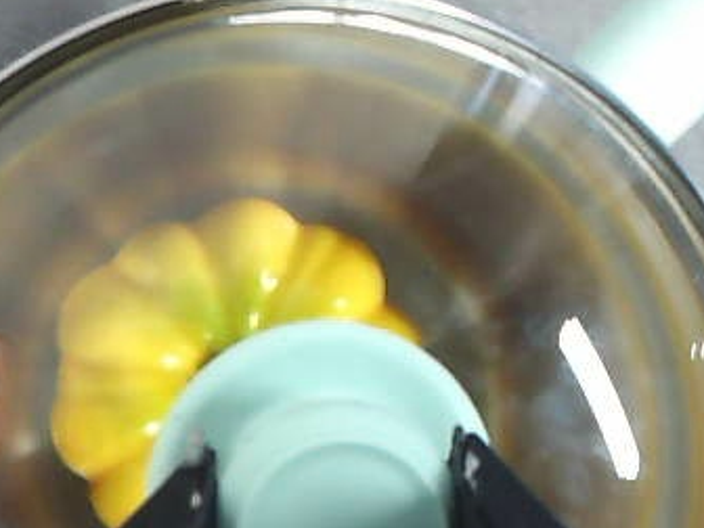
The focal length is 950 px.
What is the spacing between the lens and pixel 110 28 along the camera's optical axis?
0.506 feet

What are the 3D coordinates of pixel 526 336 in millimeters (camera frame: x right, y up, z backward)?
(31, -13, -171)

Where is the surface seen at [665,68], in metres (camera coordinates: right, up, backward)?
(0.065, 0.041, -0.199)

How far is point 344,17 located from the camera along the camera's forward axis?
159mm

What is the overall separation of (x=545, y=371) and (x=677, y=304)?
0.025 m

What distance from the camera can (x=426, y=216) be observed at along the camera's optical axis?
0.569ft

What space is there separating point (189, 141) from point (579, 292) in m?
0.074

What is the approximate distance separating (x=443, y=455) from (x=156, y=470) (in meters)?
0.036

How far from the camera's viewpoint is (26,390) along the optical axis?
6.50 inches

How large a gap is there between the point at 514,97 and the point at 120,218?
0.236 ft

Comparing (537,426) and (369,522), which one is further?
(537,426)

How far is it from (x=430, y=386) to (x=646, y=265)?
67 millimetres

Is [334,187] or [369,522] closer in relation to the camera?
[369,522]

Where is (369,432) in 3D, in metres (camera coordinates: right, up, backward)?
(0.002, -0.018, -0.101)

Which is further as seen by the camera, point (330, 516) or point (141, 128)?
point (141, 128)

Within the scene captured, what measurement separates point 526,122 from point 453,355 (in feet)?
0.143

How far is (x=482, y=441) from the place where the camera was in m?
0.120

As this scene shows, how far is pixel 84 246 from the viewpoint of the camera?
0.167 metres

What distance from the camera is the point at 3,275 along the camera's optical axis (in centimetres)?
16.1

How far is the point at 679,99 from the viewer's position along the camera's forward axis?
0.200 meters

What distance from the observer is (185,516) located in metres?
0.101
